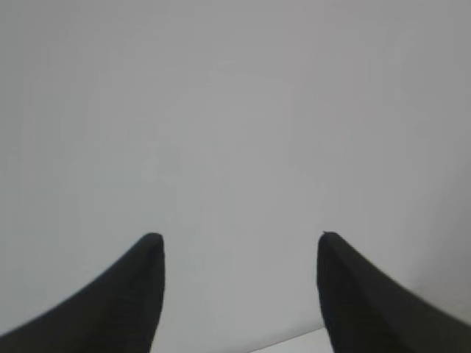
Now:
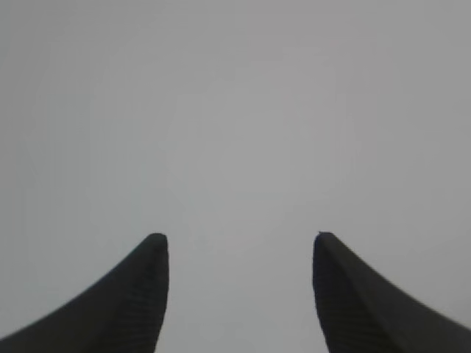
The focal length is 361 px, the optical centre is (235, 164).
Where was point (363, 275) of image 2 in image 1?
on the gripper
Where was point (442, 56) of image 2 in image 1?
out of view
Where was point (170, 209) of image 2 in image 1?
out of view
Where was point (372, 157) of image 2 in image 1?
out of view
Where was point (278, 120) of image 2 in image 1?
out of view
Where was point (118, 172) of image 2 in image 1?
out of view
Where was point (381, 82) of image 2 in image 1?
out of view
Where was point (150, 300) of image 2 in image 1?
on the gripper
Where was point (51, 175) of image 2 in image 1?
out of view
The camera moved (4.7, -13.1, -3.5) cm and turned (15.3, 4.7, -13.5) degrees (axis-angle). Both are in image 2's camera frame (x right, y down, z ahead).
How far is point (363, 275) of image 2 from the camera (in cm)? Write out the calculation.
Match in image 1: it moves with the camera, so can't triangulate
Depth by eye ~ 8.9 cm
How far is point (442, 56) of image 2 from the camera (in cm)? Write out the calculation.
Match in image 1: out of view, so can't triangulate
Depth by eye ~ 37.8 cm
